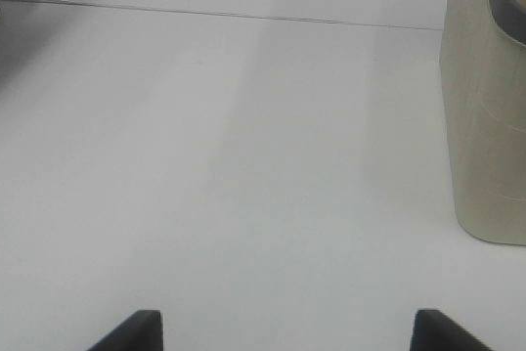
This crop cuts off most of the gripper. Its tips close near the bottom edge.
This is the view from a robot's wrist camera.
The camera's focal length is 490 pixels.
> Move the end effector until it points at the beige bin at pixel [525, 137] — how far in each direction, sideways and vertical?
6.5 inches right, then 0.2 inches up.
> Would the beige bin at pixel [525, 137] remain out ahead of the end effector after it moves 20 inches forward? Answer yes or no.
No.
